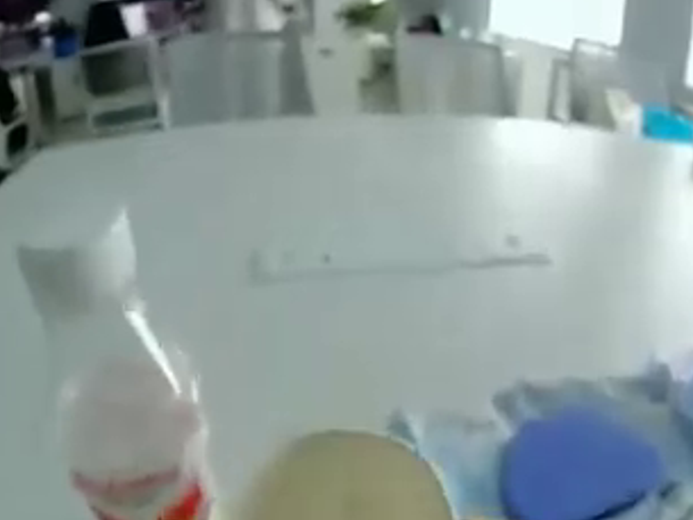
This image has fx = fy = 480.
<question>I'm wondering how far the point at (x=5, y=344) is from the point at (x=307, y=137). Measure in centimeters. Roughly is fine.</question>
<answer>roughly 60 cm</answer>
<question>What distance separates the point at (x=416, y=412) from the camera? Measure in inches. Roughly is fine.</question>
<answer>roughly 11 in</answer>
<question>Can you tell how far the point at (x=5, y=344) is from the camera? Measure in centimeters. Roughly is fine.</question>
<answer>roughly 33 cm</answer>
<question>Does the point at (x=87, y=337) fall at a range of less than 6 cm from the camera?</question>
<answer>no</answer>
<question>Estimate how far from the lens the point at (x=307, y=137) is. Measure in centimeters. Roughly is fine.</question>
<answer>roughly 81 cm</answer>
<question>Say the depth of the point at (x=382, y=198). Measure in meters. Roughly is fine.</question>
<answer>roughly 0.58 m</answer>
